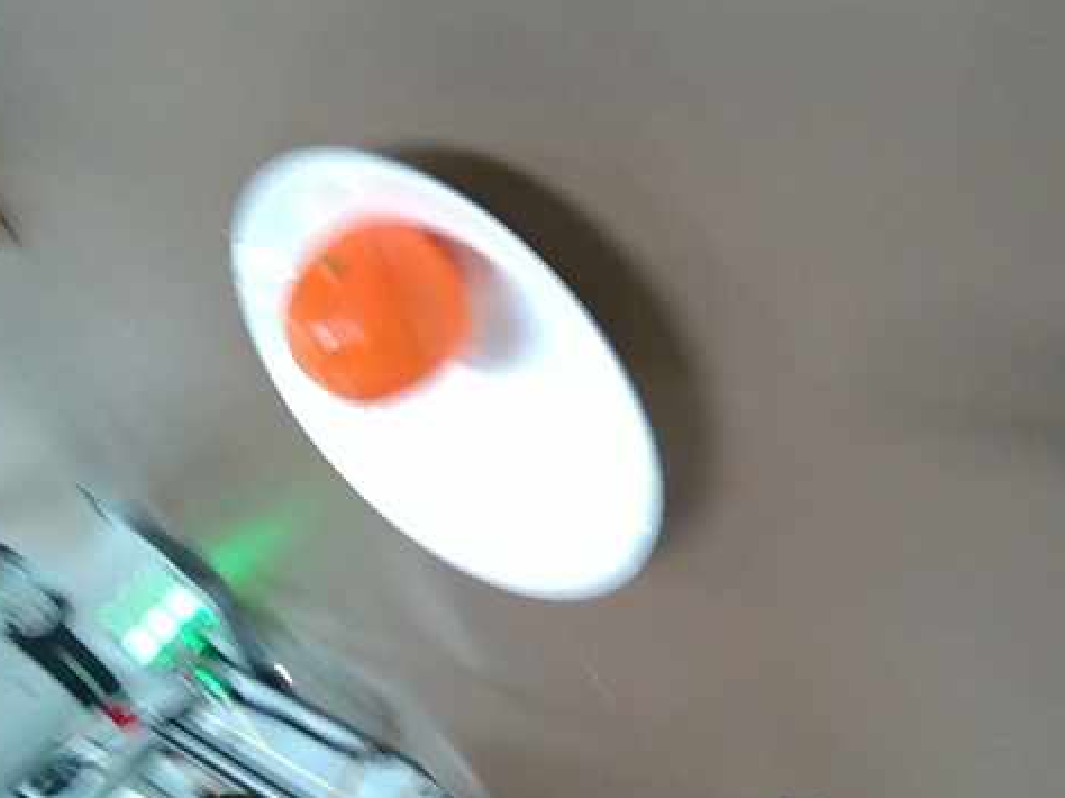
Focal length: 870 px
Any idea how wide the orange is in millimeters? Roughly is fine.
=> 71 mm.
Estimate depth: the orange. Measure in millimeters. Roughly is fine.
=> 321 mm.
